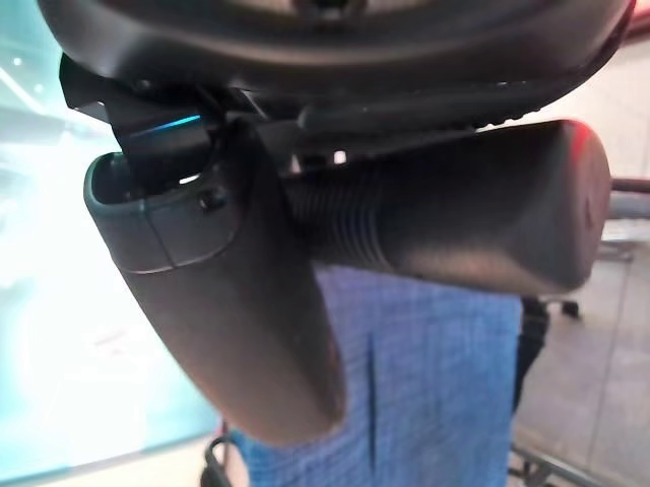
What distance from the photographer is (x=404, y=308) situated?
0.284m

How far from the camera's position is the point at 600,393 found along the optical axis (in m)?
0.585

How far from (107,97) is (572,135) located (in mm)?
71

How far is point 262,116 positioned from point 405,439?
30.2 centimetres

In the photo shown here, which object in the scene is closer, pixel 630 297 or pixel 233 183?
pixel 233 183

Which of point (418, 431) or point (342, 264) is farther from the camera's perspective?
point (418, 431)

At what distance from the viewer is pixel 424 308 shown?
0.299 metres

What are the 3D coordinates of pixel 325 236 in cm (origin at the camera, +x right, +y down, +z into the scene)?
(0.1, -0.4, 6.7)

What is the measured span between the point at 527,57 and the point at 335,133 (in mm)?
35

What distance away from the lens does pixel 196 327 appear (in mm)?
62

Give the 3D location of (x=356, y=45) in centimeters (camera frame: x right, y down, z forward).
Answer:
(0.5, -3.0, 4.4)

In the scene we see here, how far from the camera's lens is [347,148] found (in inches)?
2.99

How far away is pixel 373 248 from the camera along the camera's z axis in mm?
61

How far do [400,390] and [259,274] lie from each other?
25.9cm

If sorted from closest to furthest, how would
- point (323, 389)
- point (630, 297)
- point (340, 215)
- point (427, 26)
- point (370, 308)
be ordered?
1. point (427, 26)
2. point (340, 215)
3. point (323, 389)
4. point (370, 308)
5. point (630, 297)

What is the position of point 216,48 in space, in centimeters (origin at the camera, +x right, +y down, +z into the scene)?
(-1.4, -2.7, 4.0)

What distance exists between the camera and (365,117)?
0.057 metres

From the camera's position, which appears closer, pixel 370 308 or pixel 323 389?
pixel 323 389

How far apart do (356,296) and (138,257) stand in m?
0.212

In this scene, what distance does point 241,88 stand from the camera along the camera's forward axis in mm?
47

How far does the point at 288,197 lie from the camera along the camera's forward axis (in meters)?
0.070

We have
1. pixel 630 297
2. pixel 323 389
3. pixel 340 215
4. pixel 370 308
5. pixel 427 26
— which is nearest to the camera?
pixel 427 26

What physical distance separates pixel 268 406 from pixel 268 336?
0.023m
